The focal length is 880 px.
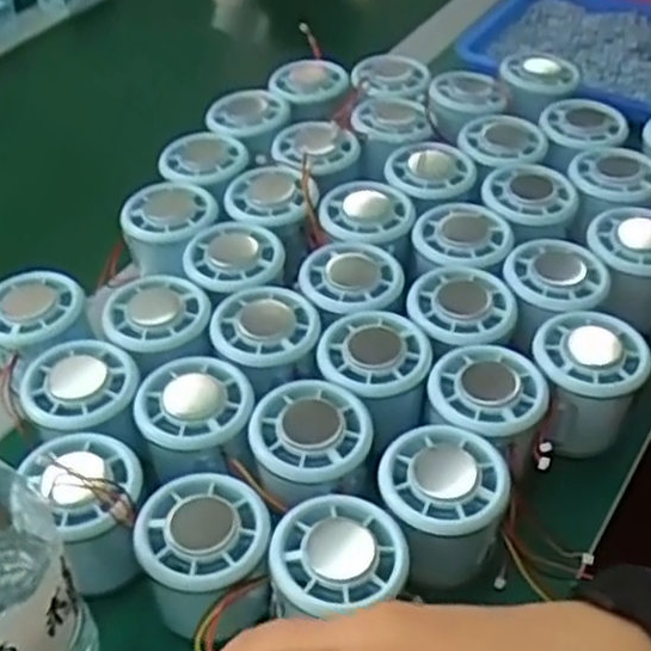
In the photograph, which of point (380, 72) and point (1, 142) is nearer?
point (380, 72)

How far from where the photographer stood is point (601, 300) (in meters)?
0.48

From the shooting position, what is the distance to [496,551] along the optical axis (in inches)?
16.03

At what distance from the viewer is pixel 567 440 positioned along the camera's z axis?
0.46 meters

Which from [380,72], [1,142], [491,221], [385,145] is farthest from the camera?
[1,142]

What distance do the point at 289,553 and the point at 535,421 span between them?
0.14 m

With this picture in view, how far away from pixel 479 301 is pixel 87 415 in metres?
0.21

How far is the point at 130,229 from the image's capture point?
51.9cm

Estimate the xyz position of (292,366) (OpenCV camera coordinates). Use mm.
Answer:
(-17, 21, 452)

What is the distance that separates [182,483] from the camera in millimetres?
386

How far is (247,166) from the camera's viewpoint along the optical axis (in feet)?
1.85

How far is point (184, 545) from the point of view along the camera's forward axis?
36.9 cm

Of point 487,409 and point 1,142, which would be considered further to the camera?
point 1,142

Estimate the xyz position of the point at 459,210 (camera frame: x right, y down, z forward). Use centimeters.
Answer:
(7.9, -6.7, 52.3)

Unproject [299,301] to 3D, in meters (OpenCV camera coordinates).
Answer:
(-0.014, -0.013, 0.472)

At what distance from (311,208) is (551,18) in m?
0.40

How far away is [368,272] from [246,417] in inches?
4.62

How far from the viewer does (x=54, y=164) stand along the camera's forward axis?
921mm

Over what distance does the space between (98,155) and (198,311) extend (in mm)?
523

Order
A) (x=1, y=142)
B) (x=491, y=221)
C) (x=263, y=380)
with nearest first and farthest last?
1. (x=263, y=380)
2. (x=491, y=221)
3. (x=1, y=142)

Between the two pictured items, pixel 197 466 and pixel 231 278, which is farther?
pixel 231 278

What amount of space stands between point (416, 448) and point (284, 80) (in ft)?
1.08

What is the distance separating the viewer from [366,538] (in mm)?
368
